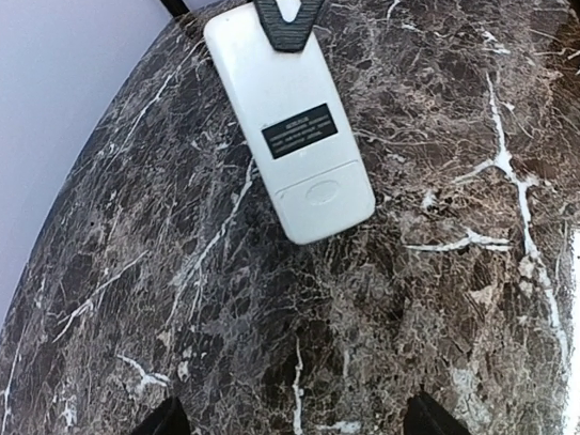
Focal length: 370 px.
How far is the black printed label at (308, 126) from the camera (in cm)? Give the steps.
Actual span ~ 3.5 cm
Endpoints: (268, 144), (331, 117)
Apparent span = sqrt((331 - 268)**2 + (144 - 117)**2) = 69 px
Distance from the camera = focal length * actual span / apparent span = 370 * 3.5 / 69 = 18.8 cm
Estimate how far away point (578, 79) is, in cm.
23.5
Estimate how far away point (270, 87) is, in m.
0.177
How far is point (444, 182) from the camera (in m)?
0.250
